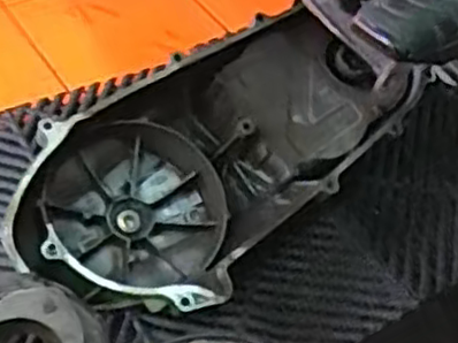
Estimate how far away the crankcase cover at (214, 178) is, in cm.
69.1
